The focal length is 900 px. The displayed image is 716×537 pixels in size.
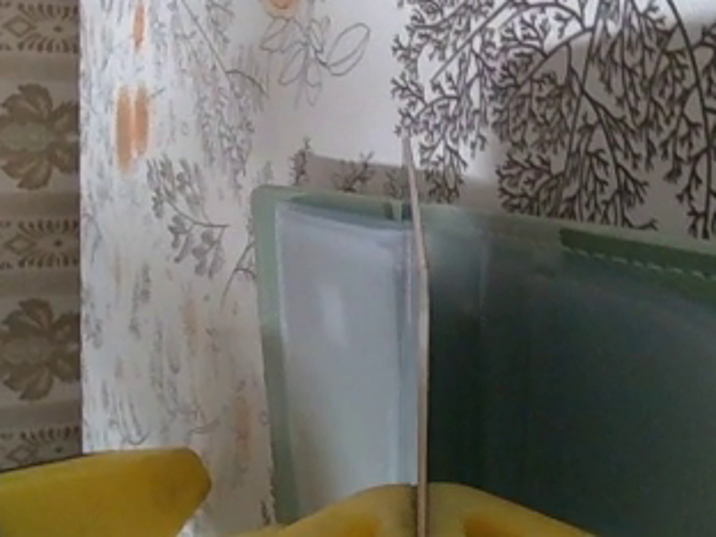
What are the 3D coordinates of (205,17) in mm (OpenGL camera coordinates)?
(-46, 76, -268)

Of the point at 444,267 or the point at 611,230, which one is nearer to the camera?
the point at 611,230

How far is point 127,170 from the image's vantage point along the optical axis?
0.397m

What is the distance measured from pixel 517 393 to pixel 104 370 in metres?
0.383

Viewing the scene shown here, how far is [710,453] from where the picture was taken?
87mm

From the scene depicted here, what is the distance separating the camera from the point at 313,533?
82 mm

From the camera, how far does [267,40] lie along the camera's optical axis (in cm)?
21.8

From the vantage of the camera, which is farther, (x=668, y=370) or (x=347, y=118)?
(x=347, y=118)

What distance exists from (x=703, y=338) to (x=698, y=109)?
24mm

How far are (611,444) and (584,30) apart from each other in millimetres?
50

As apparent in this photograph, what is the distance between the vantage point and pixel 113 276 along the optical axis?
0.439 meters

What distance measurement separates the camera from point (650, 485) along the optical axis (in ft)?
0.316

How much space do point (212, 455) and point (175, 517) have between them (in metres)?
0.021

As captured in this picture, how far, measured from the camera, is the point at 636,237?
100 mm

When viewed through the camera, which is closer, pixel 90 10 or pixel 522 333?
pixel 522 333

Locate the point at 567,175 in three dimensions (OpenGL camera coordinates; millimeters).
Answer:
(27, 12, -113)

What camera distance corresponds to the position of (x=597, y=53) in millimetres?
106

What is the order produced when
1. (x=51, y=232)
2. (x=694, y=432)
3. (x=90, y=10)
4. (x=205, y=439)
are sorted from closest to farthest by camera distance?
1. (x=694, y=432)
2. (x=205, y=439)
3. (x=90, y=10)
4. (x=51, y=232)

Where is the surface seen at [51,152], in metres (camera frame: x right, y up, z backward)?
(-0.201, 0.077, -0.597)

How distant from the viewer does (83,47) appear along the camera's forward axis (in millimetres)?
505

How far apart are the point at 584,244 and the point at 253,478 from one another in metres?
0.156

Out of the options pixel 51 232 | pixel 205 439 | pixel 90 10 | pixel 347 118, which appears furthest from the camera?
pixel 51 232

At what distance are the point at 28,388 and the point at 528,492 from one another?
0.556 m
